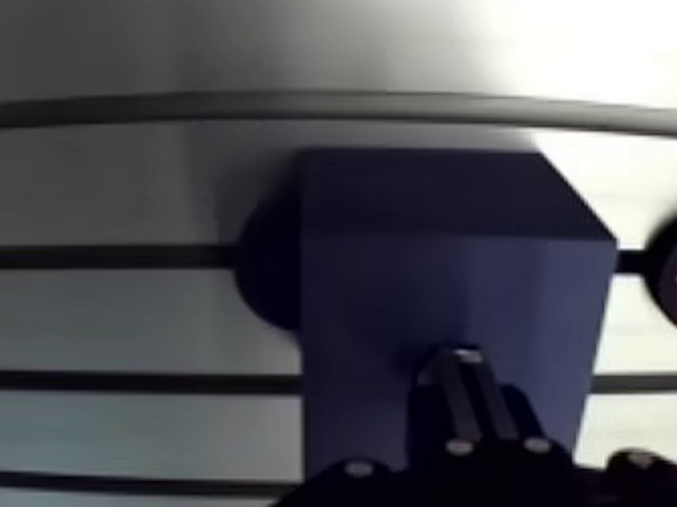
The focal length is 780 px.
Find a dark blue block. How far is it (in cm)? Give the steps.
Position in the image: (459, 251)
Opposite edges: (301, 313), (602, 305)
Apparent size = √((602 - 301)² + (313 - 305)²) = 301 px
Physical size ≈ 7.3 cm
Distance from the camera = focal length · physical size / apparent size = 780 · 7.3 / 301 = 18.9 cm
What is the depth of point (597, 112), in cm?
23.0
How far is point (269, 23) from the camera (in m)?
0.213
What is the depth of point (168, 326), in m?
0.263
